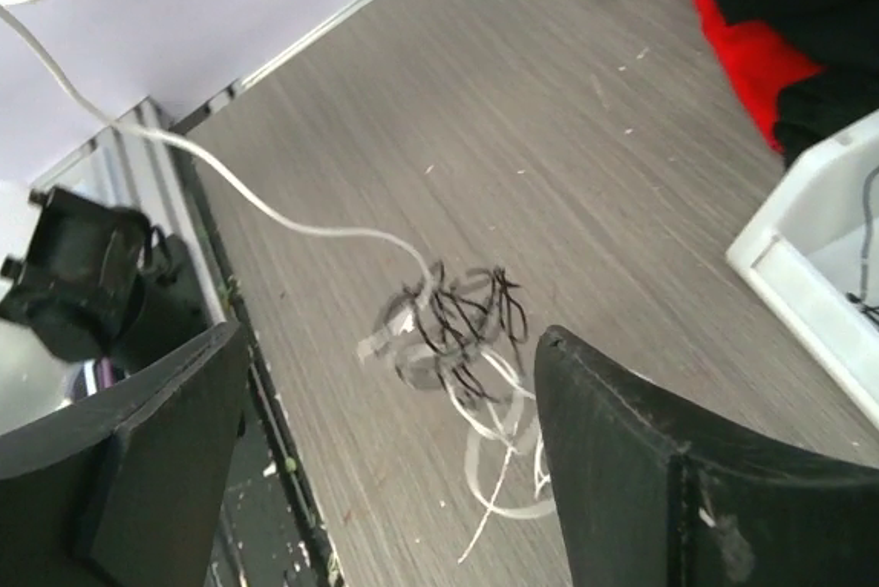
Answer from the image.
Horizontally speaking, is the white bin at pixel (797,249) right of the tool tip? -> yes
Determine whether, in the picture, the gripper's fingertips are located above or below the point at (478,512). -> The gripper's fingertips appear above the point at (478,512) in the picture.
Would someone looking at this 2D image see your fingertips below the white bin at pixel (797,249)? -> Yes.
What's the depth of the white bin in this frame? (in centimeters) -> I'd estimate 33.0 cm.
